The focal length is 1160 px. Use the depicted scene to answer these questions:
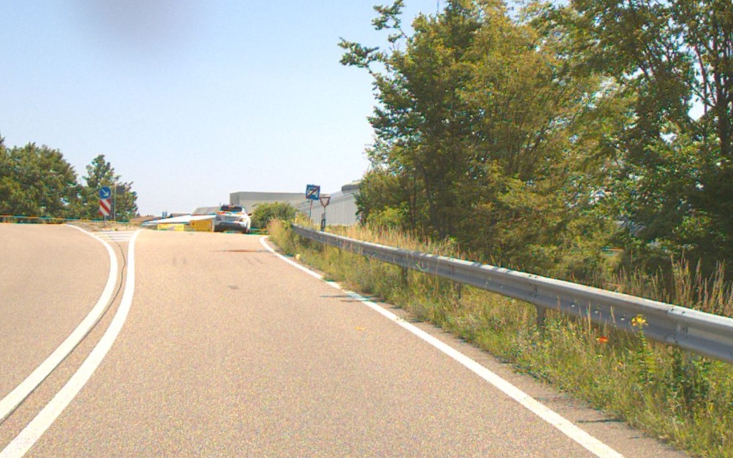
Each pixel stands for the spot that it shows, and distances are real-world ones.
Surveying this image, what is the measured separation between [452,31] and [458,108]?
8.60 feet

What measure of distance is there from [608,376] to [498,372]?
1.64m

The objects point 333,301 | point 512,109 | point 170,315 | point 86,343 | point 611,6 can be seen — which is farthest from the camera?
point 512,109

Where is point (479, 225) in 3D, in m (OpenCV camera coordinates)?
(3.46, -0.13, 35.65)

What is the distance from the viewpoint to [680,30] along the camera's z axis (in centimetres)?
1849

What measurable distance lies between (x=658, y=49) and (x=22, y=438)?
15.5m

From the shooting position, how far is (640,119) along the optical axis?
21235 millimetres

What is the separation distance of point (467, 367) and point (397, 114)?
3145 cm

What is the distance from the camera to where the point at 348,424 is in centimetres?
824

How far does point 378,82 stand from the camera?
37.2m

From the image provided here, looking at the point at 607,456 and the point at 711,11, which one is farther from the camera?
the point at 711,11

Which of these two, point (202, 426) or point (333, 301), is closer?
point (202, 426)

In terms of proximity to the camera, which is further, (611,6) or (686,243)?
(611,6)

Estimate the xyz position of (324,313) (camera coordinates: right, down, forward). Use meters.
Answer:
(-0.61, 1.15, 16.74)

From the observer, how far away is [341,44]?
1438 inches

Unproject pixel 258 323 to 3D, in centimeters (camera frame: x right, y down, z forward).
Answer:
(-142, 118, 1521)

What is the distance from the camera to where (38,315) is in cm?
1622

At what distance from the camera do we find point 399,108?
3690 centimetres

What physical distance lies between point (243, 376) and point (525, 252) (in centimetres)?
2077

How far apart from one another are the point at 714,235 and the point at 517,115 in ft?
56.8

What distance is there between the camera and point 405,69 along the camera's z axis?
35.2 m

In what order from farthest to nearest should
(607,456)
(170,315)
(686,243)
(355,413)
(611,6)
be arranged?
(611,6)
(686,243)
(170,315)
(355,413)
(607,456)

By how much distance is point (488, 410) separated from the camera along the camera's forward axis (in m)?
8.71
